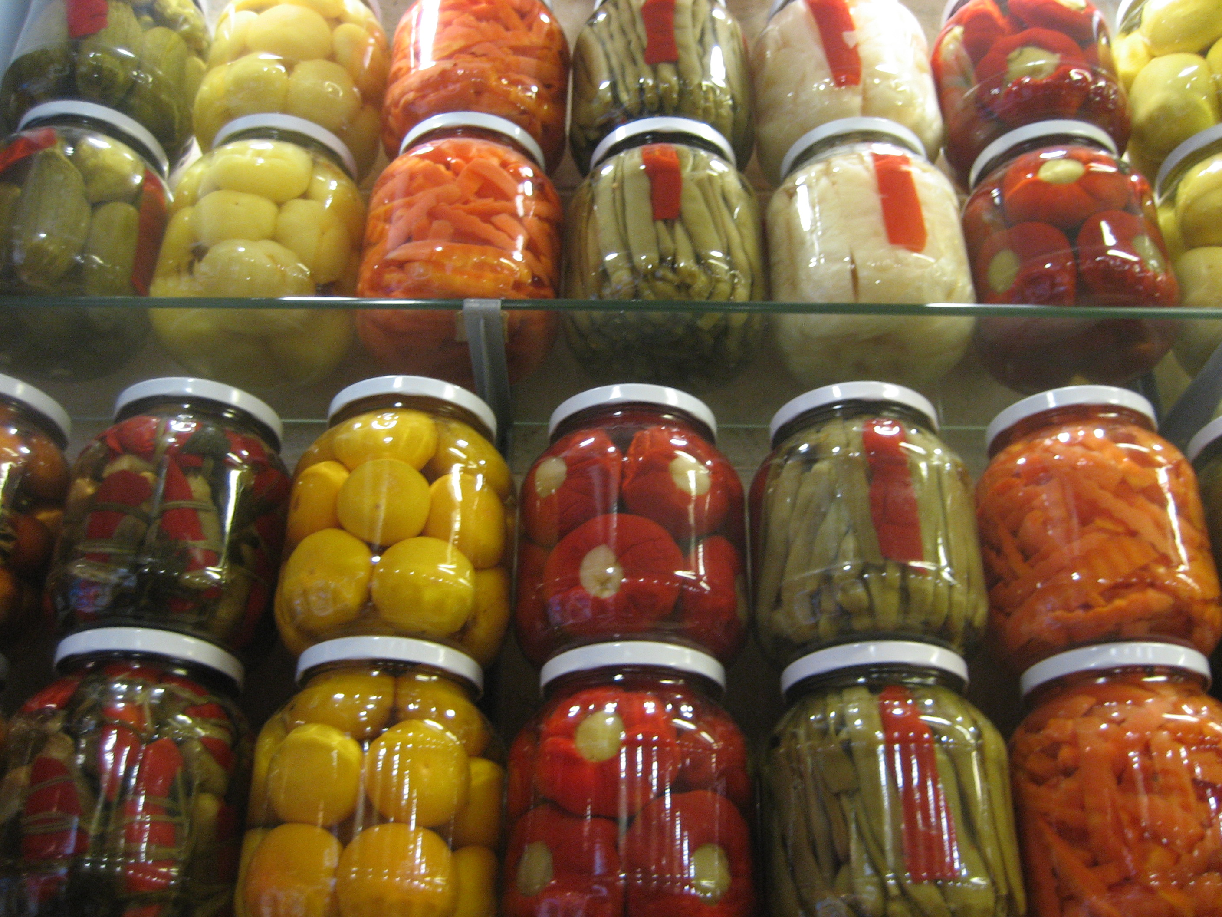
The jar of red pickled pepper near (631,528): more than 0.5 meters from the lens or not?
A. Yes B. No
A

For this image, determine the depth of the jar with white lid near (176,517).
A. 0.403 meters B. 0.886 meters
B

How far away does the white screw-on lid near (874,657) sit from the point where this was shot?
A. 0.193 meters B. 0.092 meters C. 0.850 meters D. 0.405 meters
C

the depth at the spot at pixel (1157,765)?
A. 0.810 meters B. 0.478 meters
A

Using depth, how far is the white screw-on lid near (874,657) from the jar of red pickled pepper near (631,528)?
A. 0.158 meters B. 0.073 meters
A

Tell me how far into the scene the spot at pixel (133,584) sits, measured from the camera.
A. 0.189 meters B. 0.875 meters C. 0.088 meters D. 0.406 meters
B

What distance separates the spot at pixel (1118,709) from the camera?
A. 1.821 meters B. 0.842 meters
B

